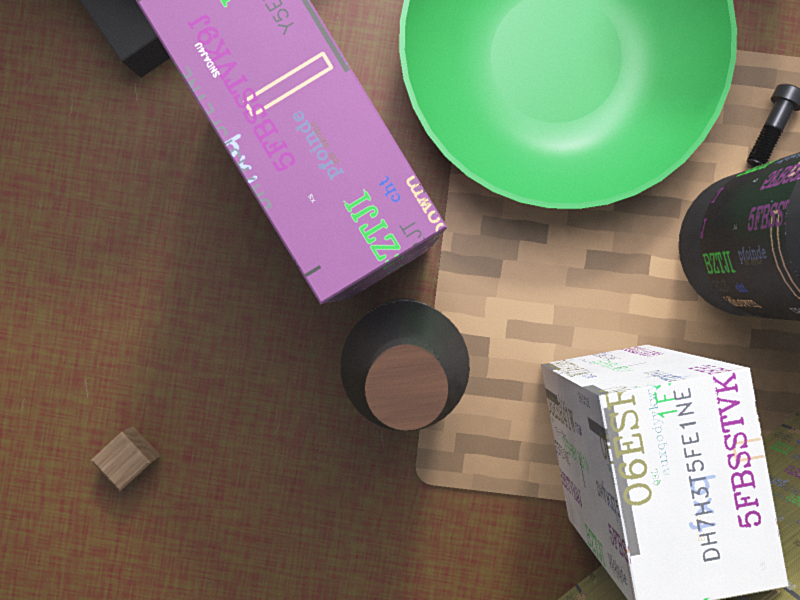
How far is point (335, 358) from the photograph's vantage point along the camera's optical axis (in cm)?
56.4

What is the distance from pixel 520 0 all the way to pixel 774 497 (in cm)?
32.0

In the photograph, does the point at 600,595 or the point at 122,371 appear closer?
the point at 600,595

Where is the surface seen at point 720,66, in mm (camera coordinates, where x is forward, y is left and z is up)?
(522, -183, 133)

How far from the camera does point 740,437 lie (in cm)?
39.7

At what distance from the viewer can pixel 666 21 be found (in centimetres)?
54.5

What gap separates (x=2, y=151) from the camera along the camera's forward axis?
0.562 m

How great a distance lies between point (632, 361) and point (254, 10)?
272 millimetres

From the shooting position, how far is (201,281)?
0.563 meters

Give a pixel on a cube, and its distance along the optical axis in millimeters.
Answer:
(125, 458), 539 millimeters

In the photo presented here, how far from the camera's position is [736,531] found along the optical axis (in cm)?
39.7

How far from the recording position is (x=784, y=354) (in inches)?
22.09

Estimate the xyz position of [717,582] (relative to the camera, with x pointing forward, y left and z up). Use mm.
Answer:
(397, -138, -123)

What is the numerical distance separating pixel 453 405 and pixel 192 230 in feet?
0.750

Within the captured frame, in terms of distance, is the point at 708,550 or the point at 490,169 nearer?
the point at 708,550

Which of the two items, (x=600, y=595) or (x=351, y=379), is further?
(x=600, y=595)

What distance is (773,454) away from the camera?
1.747ft

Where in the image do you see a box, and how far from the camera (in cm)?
(666, 472), 39.7 cm

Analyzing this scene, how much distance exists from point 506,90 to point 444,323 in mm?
202
